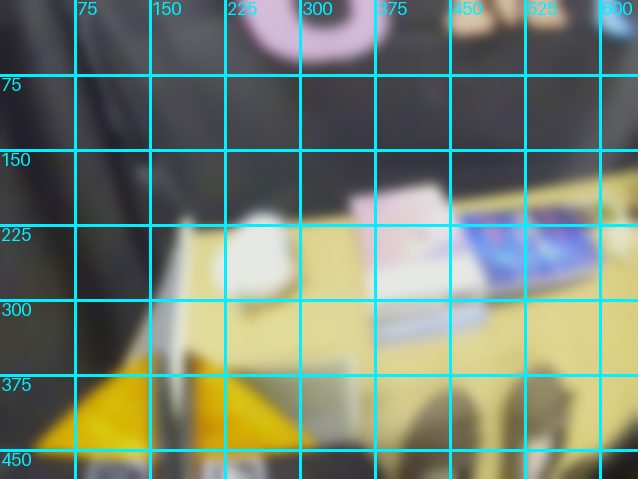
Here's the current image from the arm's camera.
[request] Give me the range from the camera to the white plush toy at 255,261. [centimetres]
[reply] 56.5
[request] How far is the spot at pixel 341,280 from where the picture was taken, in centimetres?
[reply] 64.6
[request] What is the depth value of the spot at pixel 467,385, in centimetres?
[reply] 46.0
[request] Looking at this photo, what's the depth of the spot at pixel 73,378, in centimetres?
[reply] 53.6
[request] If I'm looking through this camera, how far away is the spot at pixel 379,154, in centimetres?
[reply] 84.7
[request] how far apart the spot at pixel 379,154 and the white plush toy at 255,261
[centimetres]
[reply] 45.3
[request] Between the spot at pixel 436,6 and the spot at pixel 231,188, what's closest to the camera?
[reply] spot at pixel 436,6
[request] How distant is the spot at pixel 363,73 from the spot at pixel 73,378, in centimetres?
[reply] 89.4
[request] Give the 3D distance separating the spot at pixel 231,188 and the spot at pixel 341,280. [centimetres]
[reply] 41.9
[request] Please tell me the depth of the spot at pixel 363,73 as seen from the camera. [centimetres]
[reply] 70.5
